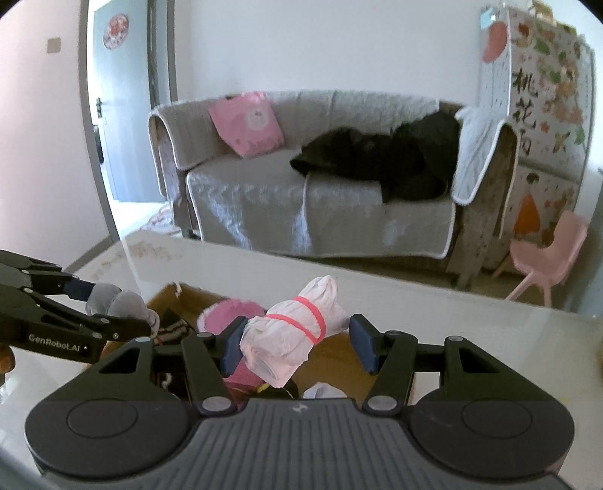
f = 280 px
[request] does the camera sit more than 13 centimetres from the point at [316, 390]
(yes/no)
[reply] Yes.
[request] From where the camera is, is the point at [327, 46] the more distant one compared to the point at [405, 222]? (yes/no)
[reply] Yes.
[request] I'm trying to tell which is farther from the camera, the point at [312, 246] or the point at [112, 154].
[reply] The point at [112, 154].
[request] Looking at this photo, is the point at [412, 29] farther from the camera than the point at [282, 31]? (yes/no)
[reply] No.
